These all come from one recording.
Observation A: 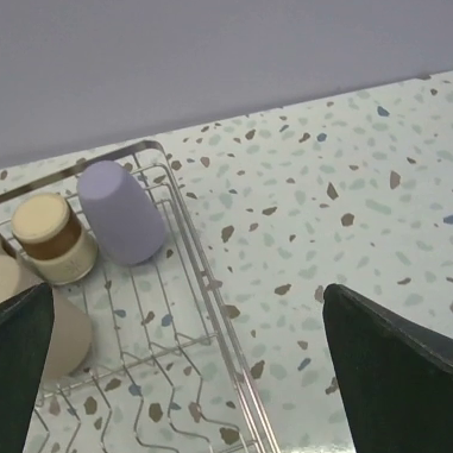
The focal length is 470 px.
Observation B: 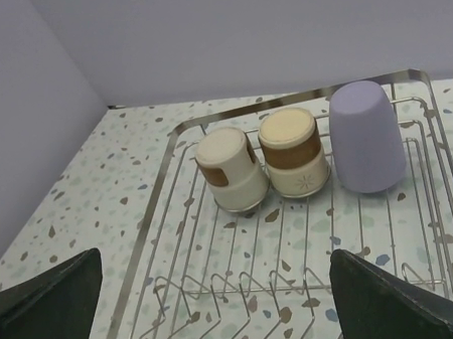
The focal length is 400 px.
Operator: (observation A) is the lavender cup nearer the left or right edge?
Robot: Left
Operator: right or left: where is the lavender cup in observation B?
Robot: Right
